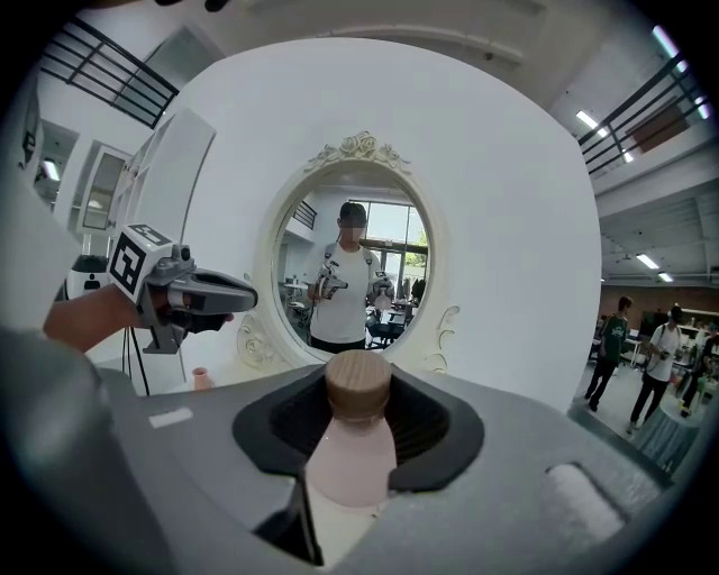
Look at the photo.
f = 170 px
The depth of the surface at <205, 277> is 19 centimeters.
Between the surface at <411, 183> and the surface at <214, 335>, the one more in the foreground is the surface at <411, 183>.
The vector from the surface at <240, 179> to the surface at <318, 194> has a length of 33 centimeters.
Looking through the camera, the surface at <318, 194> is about 46 centimeters away.
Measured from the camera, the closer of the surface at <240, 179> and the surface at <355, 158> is the surface at <355, 158>.
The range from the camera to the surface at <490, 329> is 38 centimeters.
